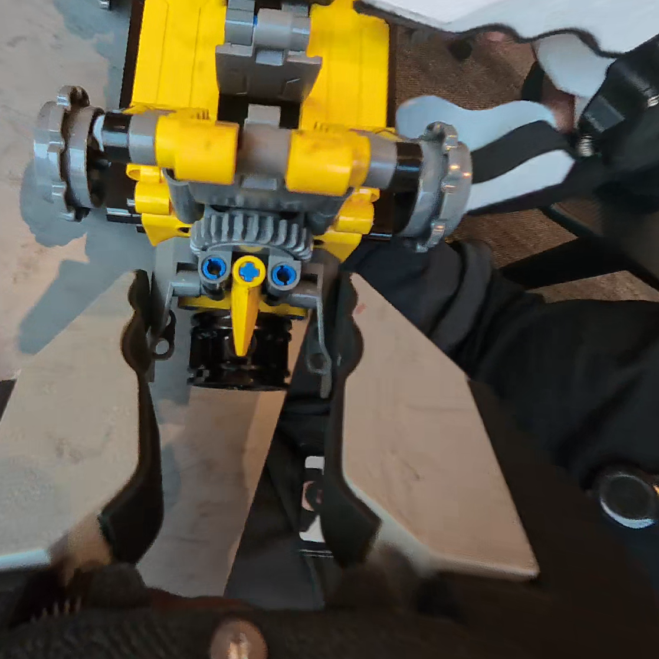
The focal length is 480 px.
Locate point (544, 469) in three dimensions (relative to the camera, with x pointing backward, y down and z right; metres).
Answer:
(-0.083, 0.022, 0.031)

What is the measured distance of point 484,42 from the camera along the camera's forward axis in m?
1.504

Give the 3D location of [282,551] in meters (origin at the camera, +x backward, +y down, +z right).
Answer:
(-0.234, 0.109, -0.028)

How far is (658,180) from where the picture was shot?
30.9 centimetres

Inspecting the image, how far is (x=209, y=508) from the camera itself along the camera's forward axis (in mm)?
172

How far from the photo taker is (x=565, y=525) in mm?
74

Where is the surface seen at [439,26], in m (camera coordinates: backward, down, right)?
(-0.135, -0.082, 0.027)

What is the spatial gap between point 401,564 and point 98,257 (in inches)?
5.46

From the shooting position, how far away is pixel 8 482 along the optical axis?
6.4 centimetres

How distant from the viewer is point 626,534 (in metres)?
0.274

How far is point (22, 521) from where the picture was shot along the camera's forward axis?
0.195 ft

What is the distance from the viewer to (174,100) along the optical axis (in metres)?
0.126

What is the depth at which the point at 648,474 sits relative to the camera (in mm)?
281

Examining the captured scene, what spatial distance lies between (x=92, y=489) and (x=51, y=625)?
0.021 m
